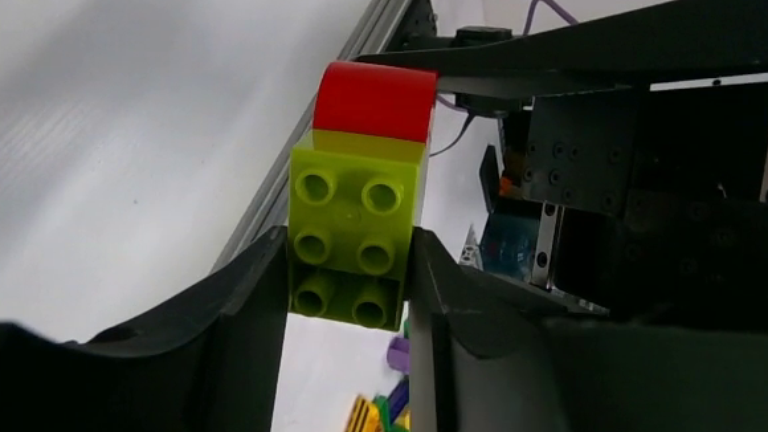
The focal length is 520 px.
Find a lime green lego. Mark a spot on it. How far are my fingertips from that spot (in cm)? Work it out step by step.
Where the fingertips would meet: at (340, 242), depth ≈ 14.9 cm
Lime green lego: at (354, 182), depth ≈ 13.0 cm
Forward = object depth - fingertip depth = 13.0 - 14.9 = -1.9 cm
Right of the fingertips ≈ 0.4 cm
Down from the fingertips ≈ -1.7 cm
Distance = √(forward² + right² + down²) = √((-1.9)² + 0.4² + (-1.7)²) = 2.6 cm
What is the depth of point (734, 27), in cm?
12.0
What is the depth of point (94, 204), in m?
0.28
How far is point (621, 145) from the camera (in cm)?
16.2
